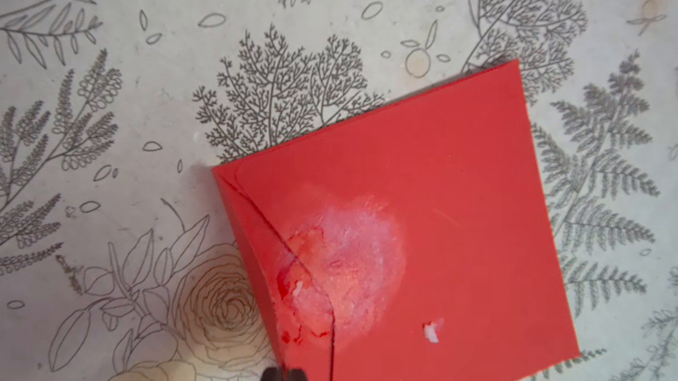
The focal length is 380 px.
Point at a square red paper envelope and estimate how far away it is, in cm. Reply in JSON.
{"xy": [442, 193], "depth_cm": 13.1}
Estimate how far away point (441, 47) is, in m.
0.127
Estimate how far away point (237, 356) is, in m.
0.125
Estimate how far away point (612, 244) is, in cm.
14.7
